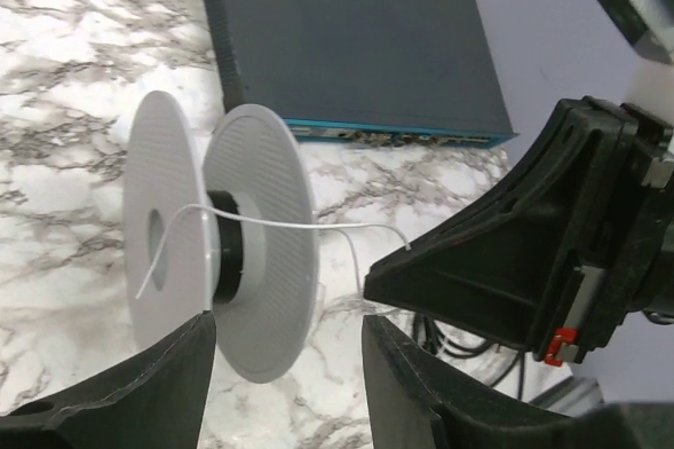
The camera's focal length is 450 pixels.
For alignment with the marble located at <49, 71>, the direction of travel is left.
For alignment with the spool located at <247, 272>, the direction of travel is left.
The gripper's remaining advance to be level with the spool located at <247, 272> is 10.8 cm.
The fingertips would draw level with the marble located at <49, 71> after a forward move of 29.4 cm.
